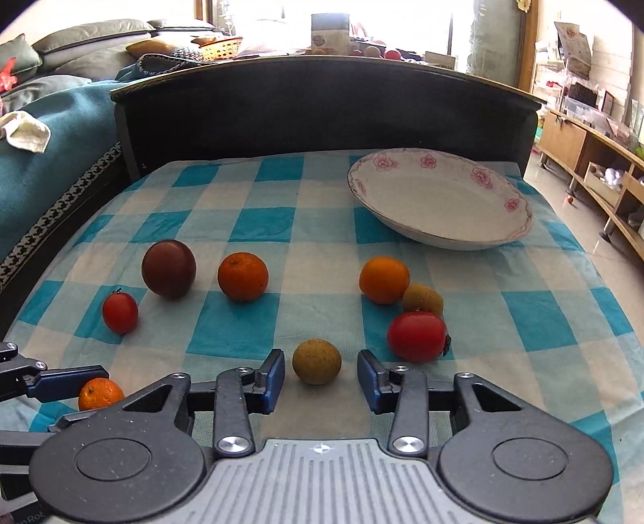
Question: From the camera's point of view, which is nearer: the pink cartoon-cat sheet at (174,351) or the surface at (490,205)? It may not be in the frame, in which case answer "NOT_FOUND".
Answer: NOT_FOUND

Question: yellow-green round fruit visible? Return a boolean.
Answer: True

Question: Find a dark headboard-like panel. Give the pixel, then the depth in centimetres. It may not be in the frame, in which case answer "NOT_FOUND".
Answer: (322,104), 32.7 cm

